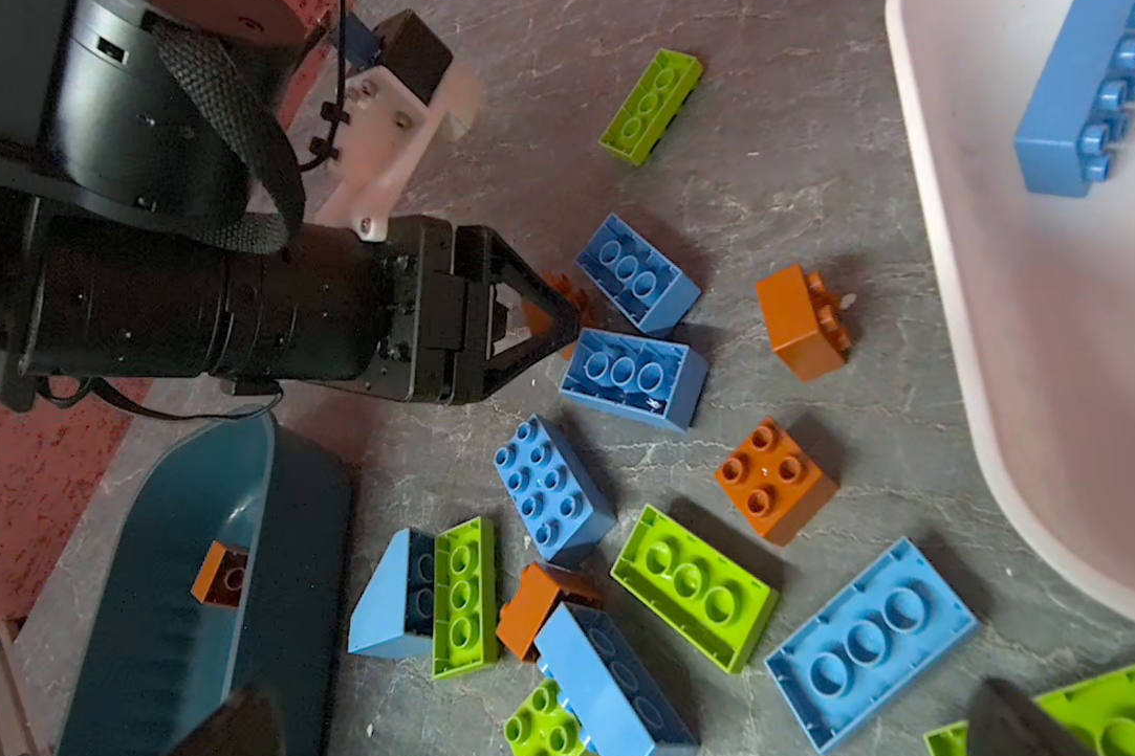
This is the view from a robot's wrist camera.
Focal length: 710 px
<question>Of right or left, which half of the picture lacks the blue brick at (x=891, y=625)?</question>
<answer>Left</answer>
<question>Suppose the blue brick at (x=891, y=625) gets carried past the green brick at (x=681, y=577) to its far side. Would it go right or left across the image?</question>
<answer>Left</answer>
